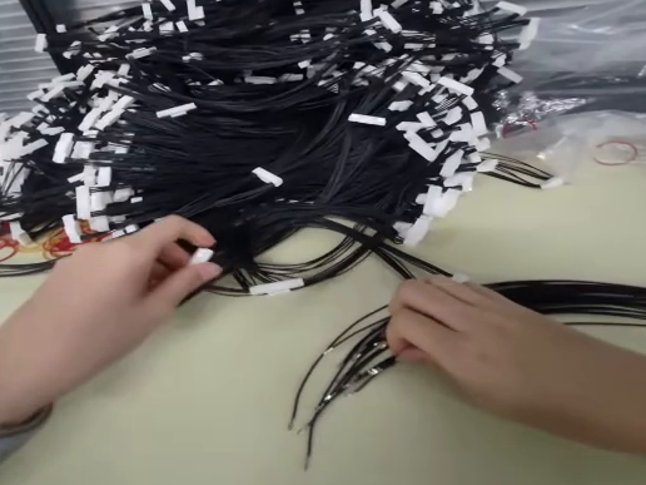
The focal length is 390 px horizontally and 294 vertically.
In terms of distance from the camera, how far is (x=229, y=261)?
1.093 ft

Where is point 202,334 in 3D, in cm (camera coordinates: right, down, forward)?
(-8.2, 8.0, 28.0)

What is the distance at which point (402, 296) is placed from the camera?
246 mm

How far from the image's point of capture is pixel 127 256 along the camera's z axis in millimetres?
189

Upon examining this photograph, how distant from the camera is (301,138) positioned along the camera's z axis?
345 mm

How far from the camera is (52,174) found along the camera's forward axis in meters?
0.385

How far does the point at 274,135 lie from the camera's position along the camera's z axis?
341mm

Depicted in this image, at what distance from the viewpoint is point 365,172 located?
14.02 inches

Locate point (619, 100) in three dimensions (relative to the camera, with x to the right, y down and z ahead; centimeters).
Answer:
(31.1, -19.9, 41.8)

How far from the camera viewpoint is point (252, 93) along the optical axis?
13.82 inches

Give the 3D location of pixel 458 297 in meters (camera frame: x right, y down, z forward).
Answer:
(0.072, 0.038, 0.239)

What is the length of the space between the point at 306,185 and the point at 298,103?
0.101 metres

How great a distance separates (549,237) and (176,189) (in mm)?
304

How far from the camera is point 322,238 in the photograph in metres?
0.348
